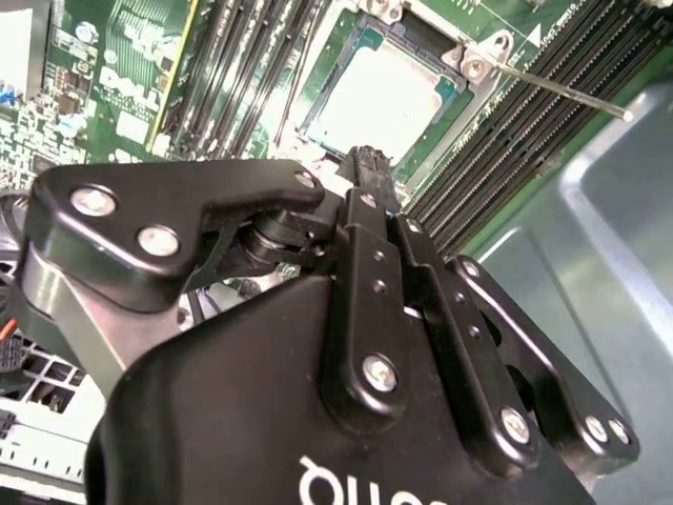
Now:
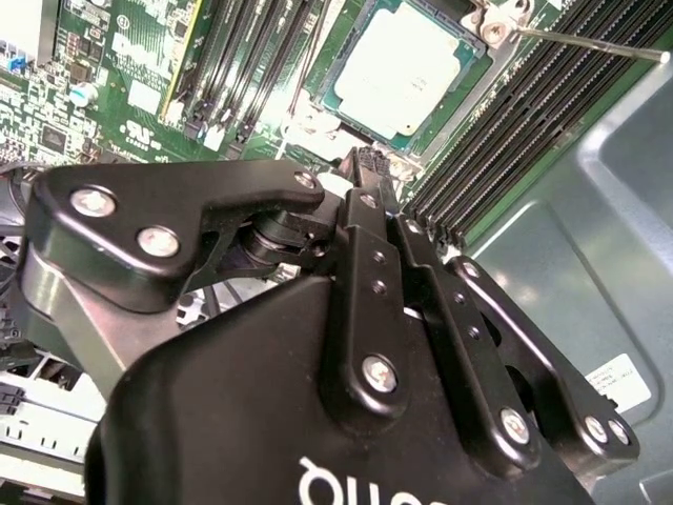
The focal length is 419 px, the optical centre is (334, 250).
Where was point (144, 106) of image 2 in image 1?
[132, 136]
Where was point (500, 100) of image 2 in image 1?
[482, 132]
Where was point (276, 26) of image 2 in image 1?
[260, 62]
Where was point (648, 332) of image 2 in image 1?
[619, 371]
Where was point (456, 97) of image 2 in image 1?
[439, 128]
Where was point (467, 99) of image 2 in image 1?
[450, 131]
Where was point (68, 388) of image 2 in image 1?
[60, 410]
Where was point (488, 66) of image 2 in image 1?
[469, 100]
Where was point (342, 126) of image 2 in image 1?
[327, 156]
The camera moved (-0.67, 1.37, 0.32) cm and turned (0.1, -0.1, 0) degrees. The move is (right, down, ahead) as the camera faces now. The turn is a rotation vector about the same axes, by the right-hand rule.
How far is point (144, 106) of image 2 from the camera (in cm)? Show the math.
In image 1: (132, 136)
Lens distortion: small
With the camera's turn undone = (132, 136) rotated by (-0.1, 0.1, 0) degrees = (133, 137)
Shift in y = 137 - 106 = 31 px
Pixels from centre = 137 - 250 = -113 px
Depth = (focal length · move down - pixels from centre · move ahead) / shift = (419 · 1.37 - (-113) · 0.32) / 31 = (574.03 - (-36.16)) / 31 = 610.19 / 31 = 19.7 cm
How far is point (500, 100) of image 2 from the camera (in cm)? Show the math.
In image 1: (482, 132)
Lens distortion: small
With the camera's turn undone = (482, 132) rotated by (-0.1, 0.1, 0) degrees = (483, 133)
Shift in y = 133 - 100 = 33 px
Pixels from centre = 133 - 250 = -117 px
Depth = (focal length · move down - pixels from centre · move ahead) / shift = (419 · 1.37 - (-117) · 0.32) / 33 = (574.03 - (-37.44)) / 33 = 611.47 / 33 = 18.5 cm
